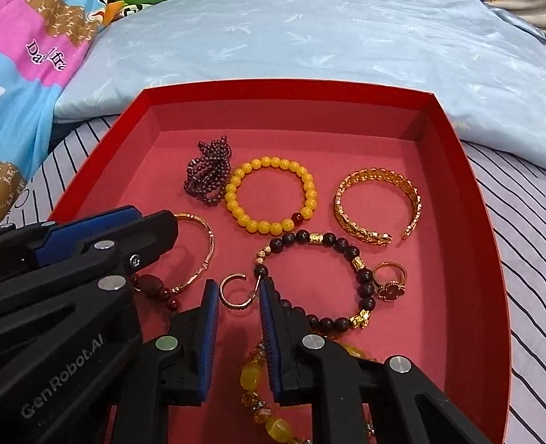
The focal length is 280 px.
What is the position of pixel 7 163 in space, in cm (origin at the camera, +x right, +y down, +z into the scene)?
(-31.1, -7.1, 22.1)

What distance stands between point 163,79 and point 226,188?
143 millimetres

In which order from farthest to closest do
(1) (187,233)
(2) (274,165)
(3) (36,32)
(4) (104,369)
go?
(3) (36,32) → (2) (274,165) → (1) (187,233) → (4) (104,369)

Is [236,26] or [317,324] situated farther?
[236,26]

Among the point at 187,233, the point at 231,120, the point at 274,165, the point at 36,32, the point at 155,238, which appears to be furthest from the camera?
the point at 36,32

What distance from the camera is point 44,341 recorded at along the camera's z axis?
1.41 inches

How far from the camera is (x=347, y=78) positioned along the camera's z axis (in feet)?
0.708

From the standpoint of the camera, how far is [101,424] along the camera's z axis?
0.052m

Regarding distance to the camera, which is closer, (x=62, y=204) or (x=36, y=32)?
(x=62, y=204)

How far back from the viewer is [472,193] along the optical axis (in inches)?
4.88

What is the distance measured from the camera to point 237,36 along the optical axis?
291mm

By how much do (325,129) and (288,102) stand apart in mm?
37

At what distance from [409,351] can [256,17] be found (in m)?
0.426

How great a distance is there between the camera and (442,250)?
0.151m

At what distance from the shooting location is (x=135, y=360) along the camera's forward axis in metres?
0.065

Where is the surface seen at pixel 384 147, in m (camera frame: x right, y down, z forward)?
(0.088, -0.058, 0.207)

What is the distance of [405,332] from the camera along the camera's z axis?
12.9 cm

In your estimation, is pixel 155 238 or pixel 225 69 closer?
pixel 155 238

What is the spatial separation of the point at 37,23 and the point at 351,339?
60.4 centimetres

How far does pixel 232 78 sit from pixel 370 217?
0.164 meters

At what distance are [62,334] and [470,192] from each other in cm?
17.4

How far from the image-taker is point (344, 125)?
0.693ft

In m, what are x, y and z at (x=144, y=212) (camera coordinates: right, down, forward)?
(-0.091, -0.007, 0.189)
